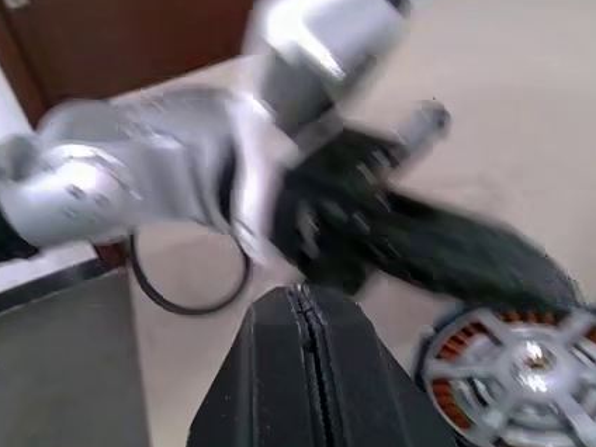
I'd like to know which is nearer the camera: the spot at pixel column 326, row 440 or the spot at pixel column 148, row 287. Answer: That's the spot at pixel column 326, row 440.
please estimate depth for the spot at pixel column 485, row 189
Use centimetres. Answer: Roughly 35.6cm.
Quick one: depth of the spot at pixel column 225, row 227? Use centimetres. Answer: It's about 25.3cm away.
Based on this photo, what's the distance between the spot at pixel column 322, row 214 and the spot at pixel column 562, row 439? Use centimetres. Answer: That's roughly 10.3cm.
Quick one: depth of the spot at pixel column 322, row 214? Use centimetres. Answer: The depth is 19.2cm.
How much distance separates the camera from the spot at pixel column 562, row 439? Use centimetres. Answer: It's about 17.5cm away.
